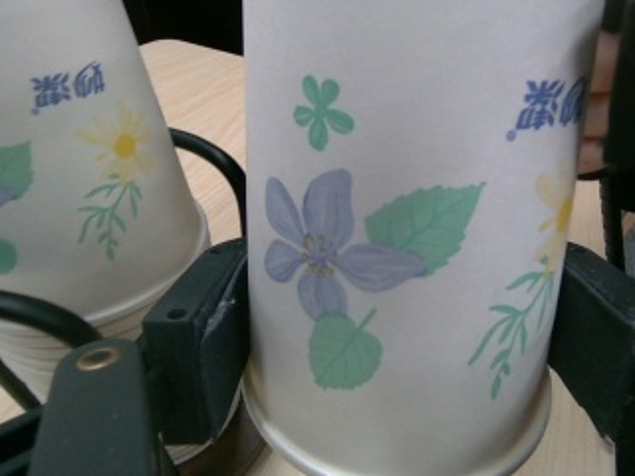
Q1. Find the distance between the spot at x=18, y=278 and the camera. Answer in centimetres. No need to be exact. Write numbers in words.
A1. Eleven centimetres

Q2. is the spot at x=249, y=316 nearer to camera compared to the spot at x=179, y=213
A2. Yes

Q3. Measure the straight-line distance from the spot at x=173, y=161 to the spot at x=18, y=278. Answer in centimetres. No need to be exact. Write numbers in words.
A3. Five centimetres

